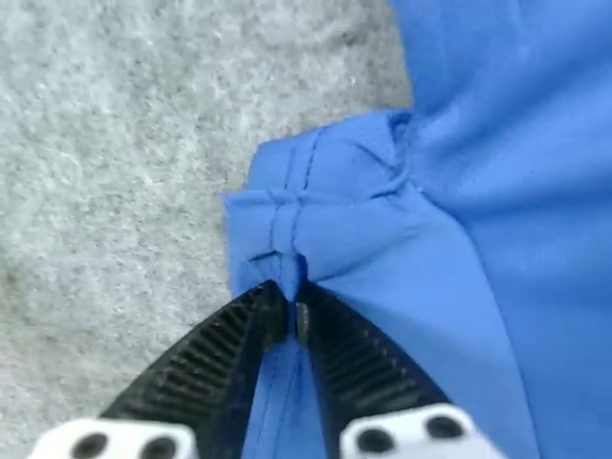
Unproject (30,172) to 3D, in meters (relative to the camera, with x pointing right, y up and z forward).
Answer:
(-0.076, 0.014, 0.123)

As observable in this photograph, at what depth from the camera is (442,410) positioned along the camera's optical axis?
0.257ft

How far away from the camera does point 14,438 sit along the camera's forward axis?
0.611 feet

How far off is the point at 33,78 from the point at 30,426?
0.146 m

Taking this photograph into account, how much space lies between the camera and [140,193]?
11.8cm

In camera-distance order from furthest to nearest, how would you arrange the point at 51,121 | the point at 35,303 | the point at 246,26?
the point at 35,303 > the point at 51,121 > the point at 246,26

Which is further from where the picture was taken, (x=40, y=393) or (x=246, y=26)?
(x=40, y=393)

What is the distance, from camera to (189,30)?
0.316 feet

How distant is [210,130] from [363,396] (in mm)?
69

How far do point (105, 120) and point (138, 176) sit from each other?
0.016 meters

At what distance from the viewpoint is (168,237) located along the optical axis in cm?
12.2

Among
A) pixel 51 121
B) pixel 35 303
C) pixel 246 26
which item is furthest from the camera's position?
pixel 35 303

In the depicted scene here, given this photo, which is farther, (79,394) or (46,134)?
(79,394)

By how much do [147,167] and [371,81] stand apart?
0.061 m

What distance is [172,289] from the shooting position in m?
0.130

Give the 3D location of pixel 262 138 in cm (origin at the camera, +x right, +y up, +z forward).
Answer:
(-0.9, 2.0, 10.4)

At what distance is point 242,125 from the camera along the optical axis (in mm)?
103

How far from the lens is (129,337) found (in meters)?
0.143

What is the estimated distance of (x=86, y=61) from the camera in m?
0.105

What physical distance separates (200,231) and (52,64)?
5.5 centimetres

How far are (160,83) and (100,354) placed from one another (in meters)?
0.097

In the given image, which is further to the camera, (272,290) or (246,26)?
(272,290)

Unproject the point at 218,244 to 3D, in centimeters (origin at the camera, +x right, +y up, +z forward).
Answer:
(-2.3, -0.6, 11.9)
